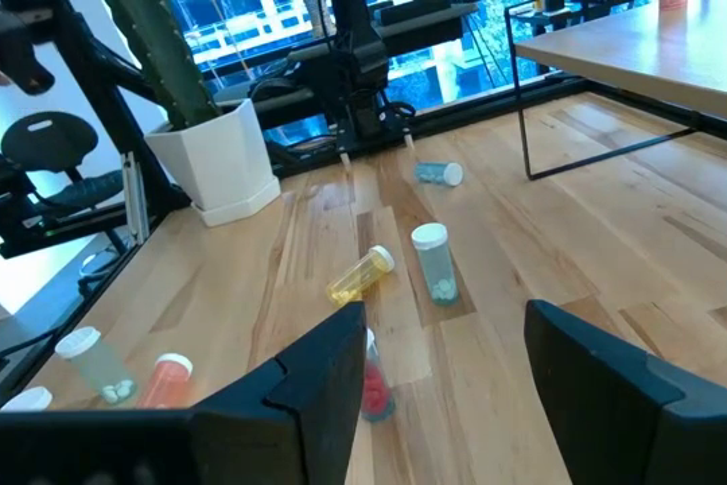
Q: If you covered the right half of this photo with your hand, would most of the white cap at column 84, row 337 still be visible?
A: Yes.
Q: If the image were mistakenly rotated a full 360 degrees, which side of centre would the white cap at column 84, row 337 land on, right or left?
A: Left.
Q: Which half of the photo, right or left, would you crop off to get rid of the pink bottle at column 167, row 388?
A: Left.
